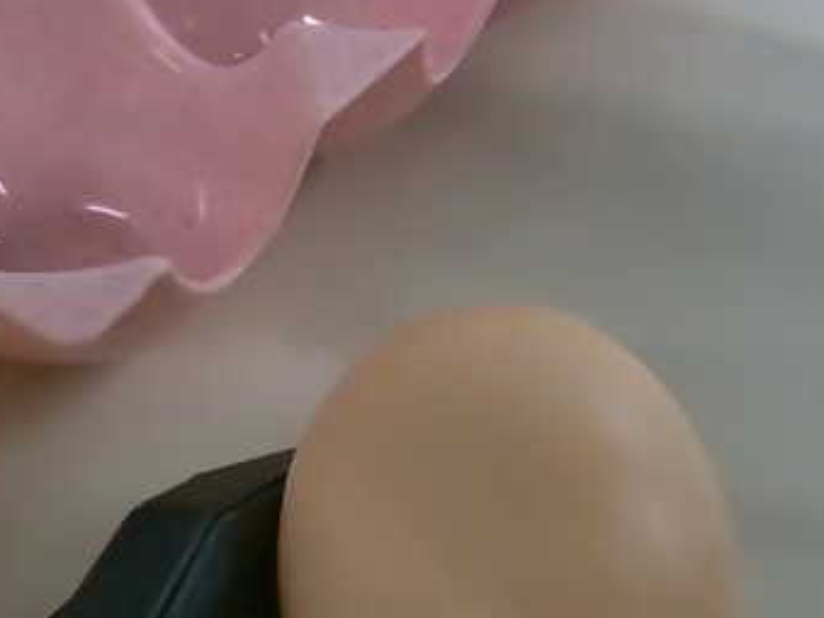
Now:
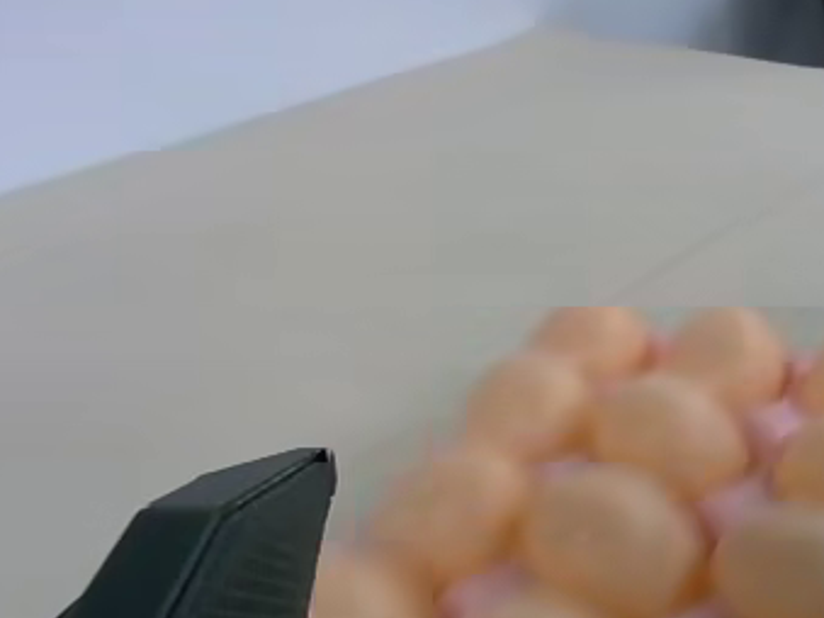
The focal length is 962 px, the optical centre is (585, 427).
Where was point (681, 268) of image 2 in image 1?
out of view
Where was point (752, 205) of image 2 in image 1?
out of view
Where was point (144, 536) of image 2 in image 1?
on the gripper
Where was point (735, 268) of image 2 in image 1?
out of view
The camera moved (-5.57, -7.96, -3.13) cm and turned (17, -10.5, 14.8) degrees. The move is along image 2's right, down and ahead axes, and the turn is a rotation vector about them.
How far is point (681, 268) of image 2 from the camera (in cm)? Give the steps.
Match in image 1: out of view, so can't triangulate
Depth ≈ 42.7 cm
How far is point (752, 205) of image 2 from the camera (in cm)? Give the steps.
Match in image 1: out of view, so can't triangulate
Depth ≈ 48.9 cm
